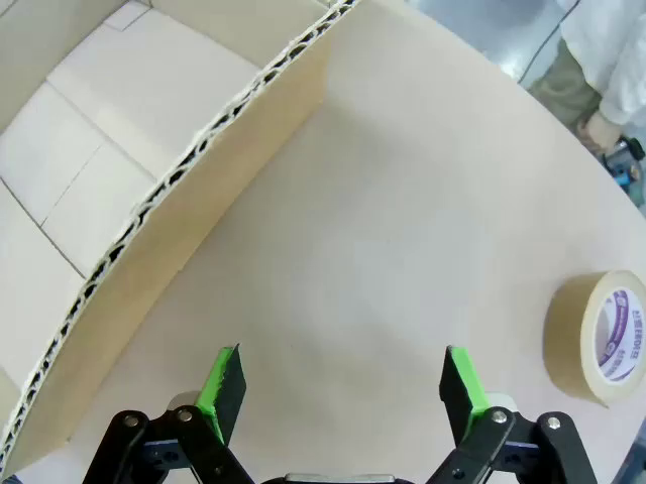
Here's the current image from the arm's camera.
Operator: Distance of point [283, 445] from the lens?
Robot: About 23.4cm
Operator: Compare the depth of point [71, 373] and point [106, 99]. Which is farther?
Robot: Point [106, 99]
Operator: What's the distance to point [434, 303] from the camera position?
Robot: About 26.2cm
Operator: Which is at a greater distance from the camera, point [271, 123] or point [88, 259]?
Robot: Point [88, 259]
Operator: Find the distance between point [455, 294] and the camera.
Robot: About 26.5cm
Operator: distance from point [283, 445] to point [271, 123]?
Robot: About 21.5cm
